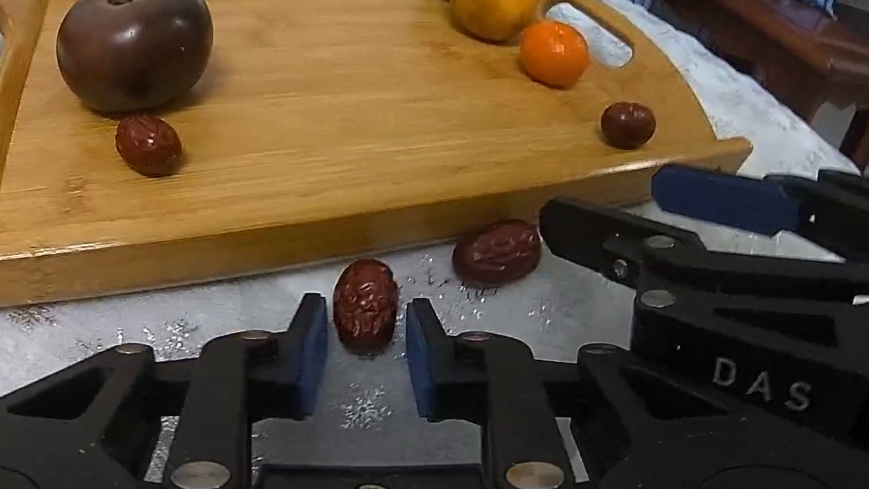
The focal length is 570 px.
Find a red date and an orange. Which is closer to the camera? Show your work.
Red date: at (366, 314), depth ~ 15.7 cm
Orange: at (489, 8), depth ~ 29.9 cm
Depths: 15.7 < 29.9
Answer: red date
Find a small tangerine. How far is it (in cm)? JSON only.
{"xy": [554, 53], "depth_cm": 27.9}
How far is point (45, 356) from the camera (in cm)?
13.7
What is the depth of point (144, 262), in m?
0.148
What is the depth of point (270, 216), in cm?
15.9
